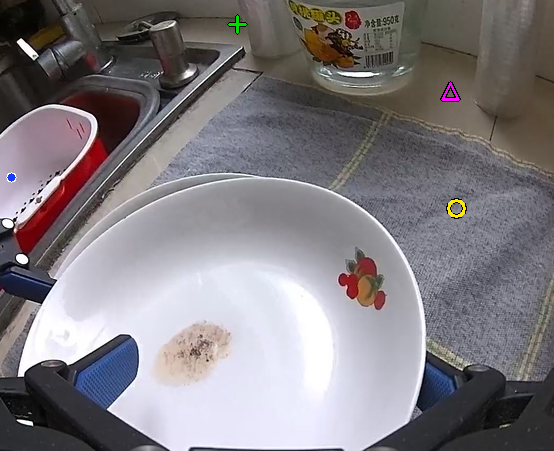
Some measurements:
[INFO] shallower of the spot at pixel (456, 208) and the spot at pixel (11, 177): The spot at pixel (456, 208)
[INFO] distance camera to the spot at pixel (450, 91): 29 centimeters
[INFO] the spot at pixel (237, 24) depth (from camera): 42 centimeters
